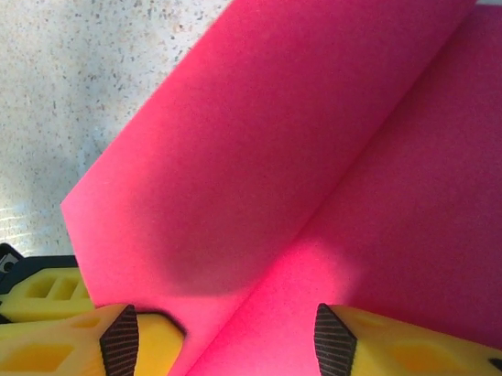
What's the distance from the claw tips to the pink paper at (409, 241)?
1.9 in.
